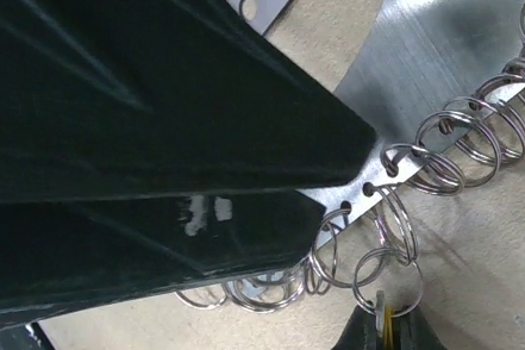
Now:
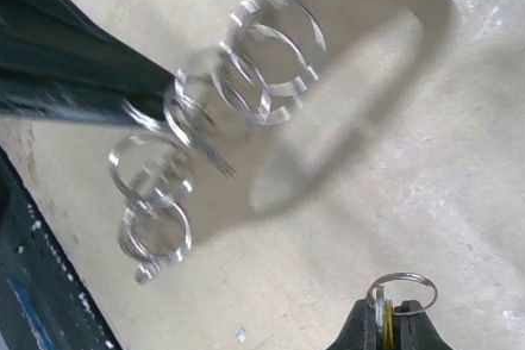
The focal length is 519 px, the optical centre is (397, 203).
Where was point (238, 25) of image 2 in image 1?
moved
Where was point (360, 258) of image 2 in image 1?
hidden
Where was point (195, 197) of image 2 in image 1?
hidden
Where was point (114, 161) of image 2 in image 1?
hidden
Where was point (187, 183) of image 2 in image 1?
hidden
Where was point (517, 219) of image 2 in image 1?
out of view
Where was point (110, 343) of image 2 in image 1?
out of view
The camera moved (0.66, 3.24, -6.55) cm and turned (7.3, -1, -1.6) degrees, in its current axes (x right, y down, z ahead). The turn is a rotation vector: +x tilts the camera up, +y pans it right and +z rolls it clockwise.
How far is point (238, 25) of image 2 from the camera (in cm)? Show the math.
Same point in image 1: it moved, so can't triangulate
Depth ≈ 24.9 cm
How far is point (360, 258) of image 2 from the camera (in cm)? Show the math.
Same point in image 1: hidden, so can't triangulate
Depth ≈ 22.4 cm
